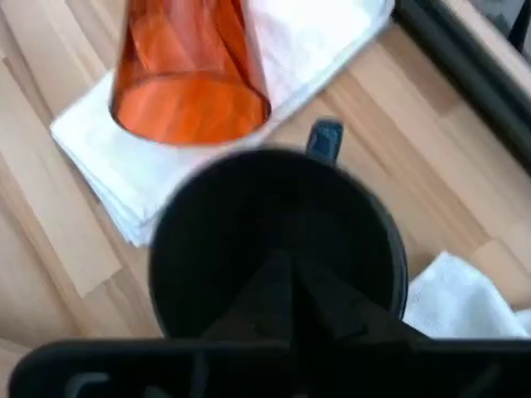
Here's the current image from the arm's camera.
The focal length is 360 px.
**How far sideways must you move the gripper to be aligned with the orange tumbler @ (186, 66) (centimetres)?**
left 4.6 centimetres

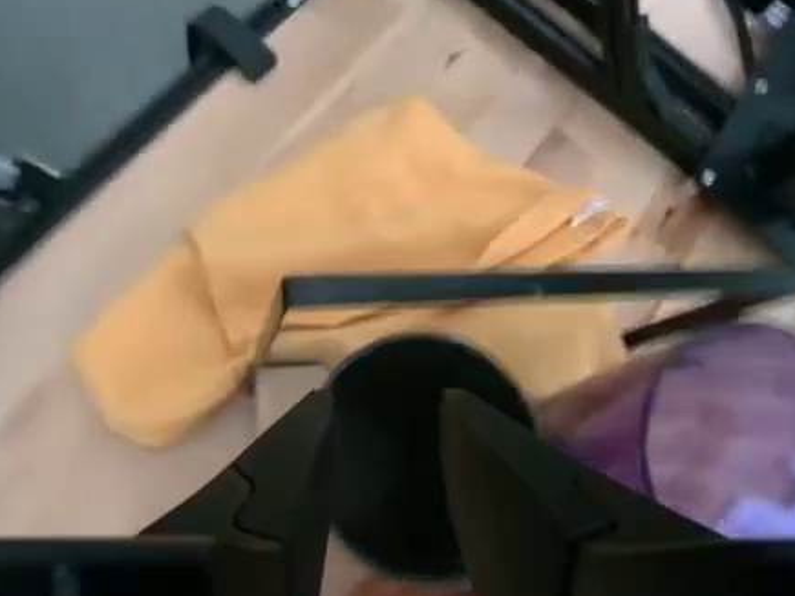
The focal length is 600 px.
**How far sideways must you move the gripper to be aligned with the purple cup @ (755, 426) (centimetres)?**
right 11.6 centimetres

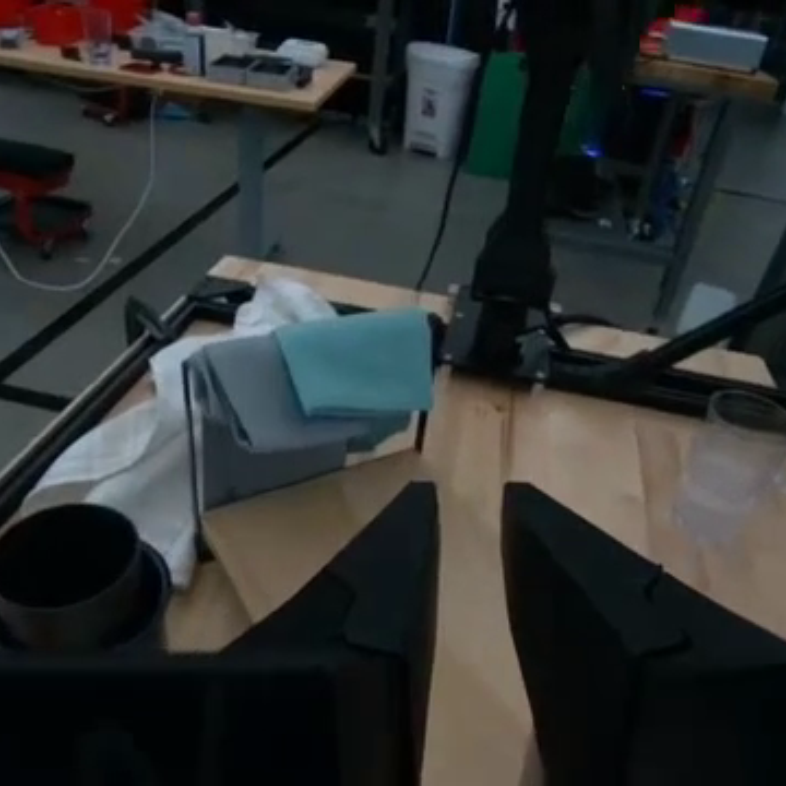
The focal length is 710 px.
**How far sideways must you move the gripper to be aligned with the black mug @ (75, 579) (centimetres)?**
left 21.8 centimetres

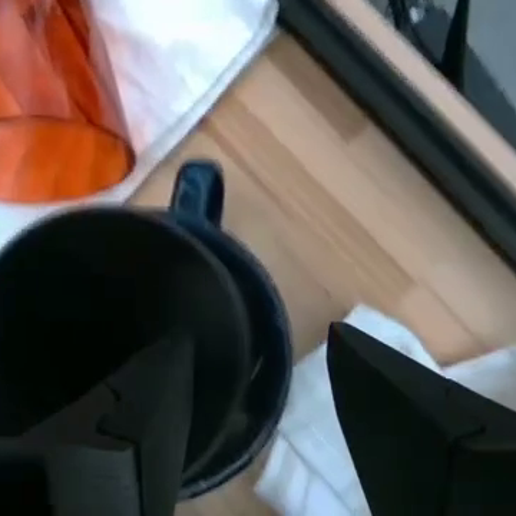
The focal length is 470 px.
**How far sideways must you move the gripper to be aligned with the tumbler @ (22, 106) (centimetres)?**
left 8.9 centimetres

